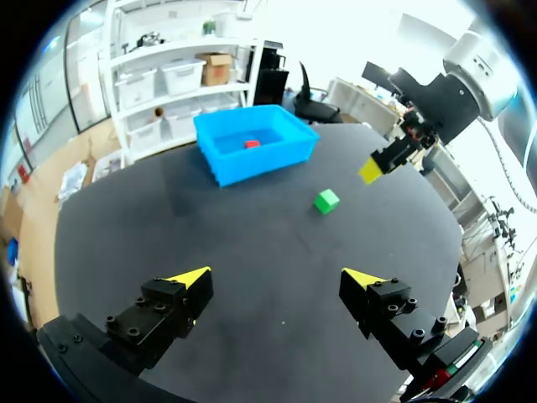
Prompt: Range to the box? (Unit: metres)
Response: roughly 0.312 meters

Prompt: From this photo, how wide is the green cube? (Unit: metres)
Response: roughly 0.044 meters

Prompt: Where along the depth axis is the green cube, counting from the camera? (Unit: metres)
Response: roughly 0.303 meters

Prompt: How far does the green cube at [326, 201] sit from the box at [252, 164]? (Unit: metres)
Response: roughly 0.146 meters

